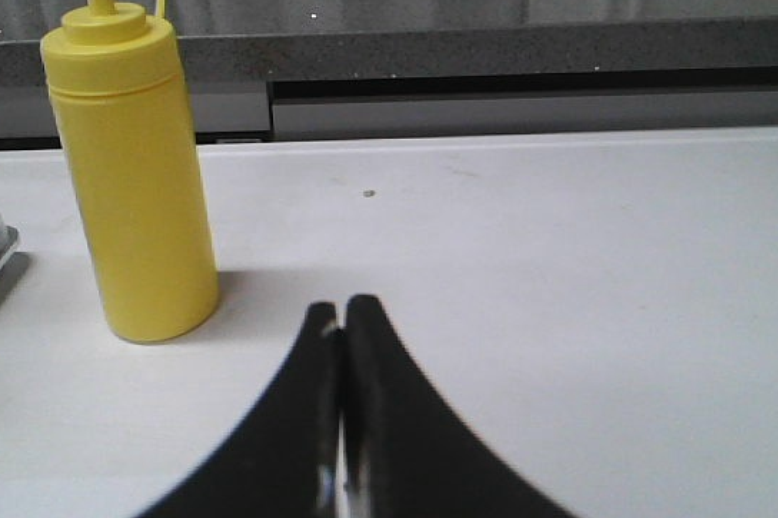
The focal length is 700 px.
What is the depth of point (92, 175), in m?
0.320
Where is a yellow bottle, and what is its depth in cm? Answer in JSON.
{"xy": [113, 67], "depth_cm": 30.1}
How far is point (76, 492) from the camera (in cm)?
29.3
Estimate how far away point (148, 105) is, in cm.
31.4
